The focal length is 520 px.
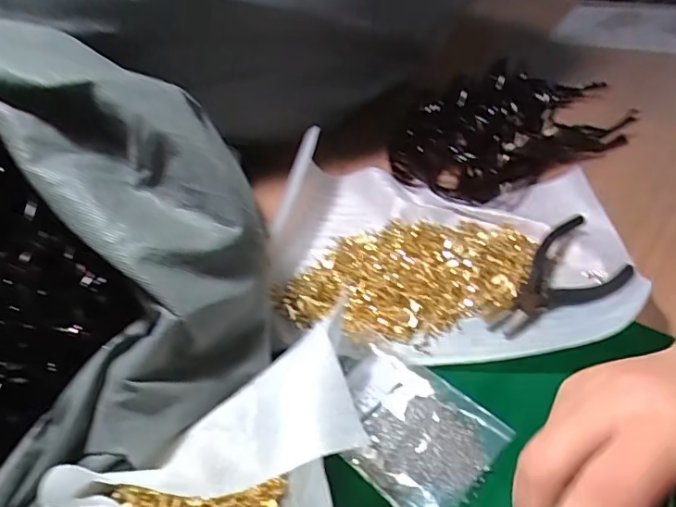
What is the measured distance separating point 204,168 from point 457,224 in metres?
0.282

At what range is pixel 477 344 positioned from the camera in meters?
0.415

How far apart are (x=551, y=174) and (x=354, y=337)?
31.6 cm

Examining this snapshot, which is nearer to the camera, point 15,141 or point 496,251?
point 15,141

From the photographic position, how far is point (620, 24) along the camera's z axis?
1.008m

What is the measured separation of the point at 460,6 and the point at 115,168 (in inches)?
26.20

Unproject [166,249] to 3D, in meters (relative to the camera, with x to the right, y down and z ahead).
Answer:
(-0.104, -0.003, 0.316)

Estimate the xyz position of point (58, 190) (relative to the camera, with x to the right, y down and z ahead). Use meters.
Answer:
(-0.174, -0.039, 0.323)

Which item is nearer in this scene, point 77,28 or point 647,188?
point 77,28

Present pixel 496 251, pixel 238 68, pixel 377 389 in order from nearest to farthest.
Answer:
1. pixel 377 389
2. pixel 496 251
3. pixel 238 68

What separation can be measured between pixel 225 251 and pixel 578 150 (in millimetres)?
463

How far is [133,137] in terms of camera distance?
331 millimetres

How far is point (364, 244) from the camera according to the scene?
1.680 ft

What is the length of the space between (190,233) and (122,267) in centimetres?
4.6

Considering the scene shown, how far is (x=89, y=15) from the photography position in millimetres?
448

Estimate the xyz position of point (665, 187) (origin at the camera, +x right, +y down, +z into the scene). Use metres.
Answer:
(0.350, -0.071, 0.556)

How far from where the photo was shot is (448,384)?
38.4 centimetres

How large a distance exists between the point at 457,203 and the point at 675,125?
321mm

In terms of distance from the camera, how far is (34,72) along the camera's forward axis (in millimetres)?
330

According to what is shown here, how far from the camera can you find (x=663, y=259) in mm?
469

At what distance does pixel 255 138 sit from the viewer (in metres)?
0.634

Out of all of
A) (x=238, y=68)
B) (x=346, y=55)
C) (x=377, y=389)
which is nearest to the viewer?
(x=377, y=389)

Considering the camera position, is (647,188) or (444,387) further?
(647,188)
